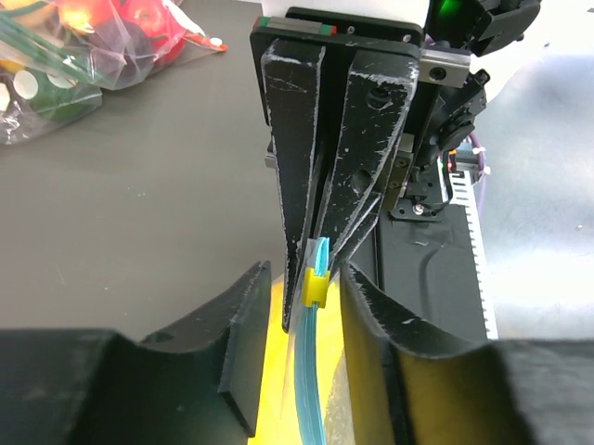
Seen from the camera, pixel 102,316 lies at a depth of 0.358 meters.
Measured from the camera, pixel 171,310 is 0.369 meters away.
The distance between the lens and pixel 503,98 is 0.545 meters.
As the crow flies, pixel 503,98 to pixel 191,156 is 0.465 meters.
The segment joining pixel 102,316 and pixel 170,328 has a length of 0.331 meters.
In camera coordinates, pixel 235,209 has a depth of 0.421 meters.
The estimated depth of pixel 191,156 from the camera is 0.440 meters.
